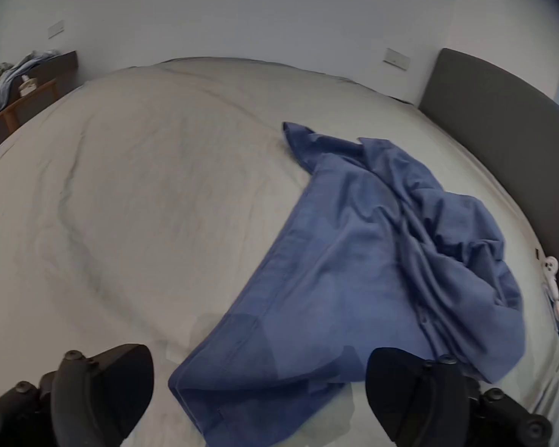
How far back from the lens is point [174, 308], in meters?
Approximately 0.132 meters.
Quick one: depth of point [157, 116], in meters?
Approximately 0.337 meters.
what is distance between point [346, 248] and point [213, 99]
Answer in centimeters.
Approximately 43.4 centimeters.
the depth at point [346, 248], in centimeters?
Approximately 18.5 centimeters.
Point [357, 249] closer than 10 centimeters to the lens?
No.
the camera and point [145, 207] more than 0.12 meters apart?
Yes.
